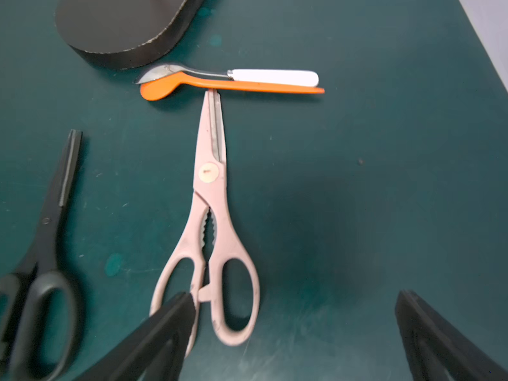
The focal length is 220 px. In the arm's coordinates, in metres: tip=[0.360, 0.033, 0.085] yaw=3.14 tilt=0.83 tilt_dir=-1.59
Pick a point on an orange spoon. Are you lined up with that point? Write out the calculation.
Orange spoon: pixel (241, 86)
Spot straight below the gripper: (282, 296)
Error right in the picture ≈ -0.042 m
Error up in the picture ≈ 0.177 m
Picture right, in the arm's axes = (cos(yaw), sin(yaw)) = (cos(3.14), sin(3.14)) = (-1.000, 0.002)
Picture up, in the arm's axes = (-sin(yaw), cos(yaw)) = (-0.002, -1.000)
Move = error right × picture right + error up × picture up = -0.042 × (-1.000, 0.002) + 0.177 × (-0.002, -1.000) = (0.042, -0.177) m
New position = tip + move = (0.360, 0.033) + (0.042, -0.177) = (0.402, -0.144) m
Distance to move = √(0.042² + (-0.177)²) = 0.182 m
Lined up (within 0.02 m)? 0.182 ≥ 0.02, so no
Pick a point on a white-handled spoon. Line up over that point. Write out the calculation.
White-handled spoon: pixel (275, 77)
Spot straight below the gripper: (282, 296)
Error right in the picture ≈ -0.009 m
Error up in the picture ≈ 0.190 m
Picture right, in the arm's axes = (cos(yaw), sin(yaw)) = (cos(3.14), sin(3.14)) = (-1.000, 0.002)
Picture up, in the arm's axes = (-sin(yaw), cos(yaw)) = (-0.002, -1.000)
Move = error right × picture right + error up × picture up = -0.009 × (-1.000, 0.002) + 0.190 × (-0.002, -1.000) = (0.009, -0.190) m
New position = tip + move = (0.360, 0.033) + (0.009, -0.190) = (0.369, -0.157) m
Distance to move = √(0.009² + (-0.190)²) = 0.190 m
Lined up before moving (within 0.02 m)? 0.190 ≥ 0.02, so no
